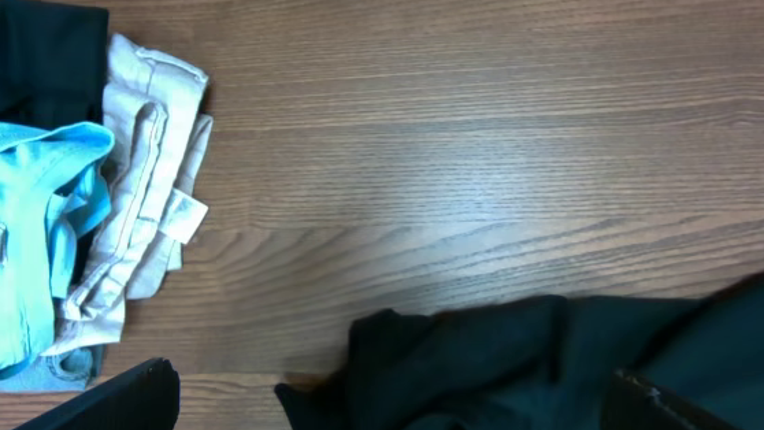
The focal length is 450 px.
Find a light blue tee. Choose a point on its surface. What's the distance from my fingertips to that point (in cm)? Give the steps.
Where the fingertips would meet: pixel (388, 384), depth ≈ 9.5 cm
Light blue tee: pixel (30, 192), depth ≈ 25.3 cm
Ahead = object depth - fingertip depth = 25.3 - 9.5 = 15.8 cm
Right of the fingertips ≈ -20.7 cm
Down from the fingertips ≈ -5.4 cm
Straight-line distance = sqrt(ahead^2 + right^2 + down^2) = sqrt(15.8^2 + (-20.7)^2 + (-5.4)^2) = 26.6 cm
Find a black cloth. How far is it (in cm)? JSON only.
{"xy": [466, 390], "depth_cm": 37.1}
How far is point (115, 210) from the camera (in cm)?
33.6
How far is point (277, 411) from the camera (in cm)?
38.1
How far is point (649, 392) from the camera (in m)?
0.08
